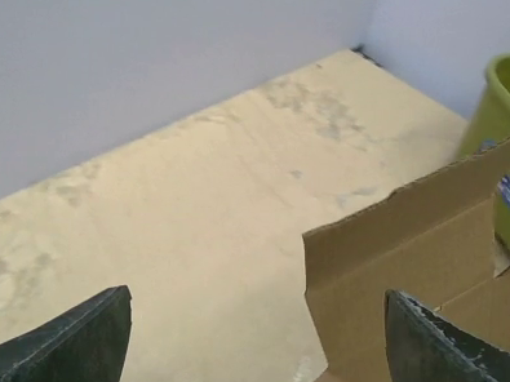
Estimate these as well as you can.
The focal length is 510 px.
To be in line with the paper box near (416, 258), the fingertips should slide 6.3cm right.
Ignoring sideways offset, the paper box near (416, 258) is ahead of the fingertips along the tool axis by 4.3cm.
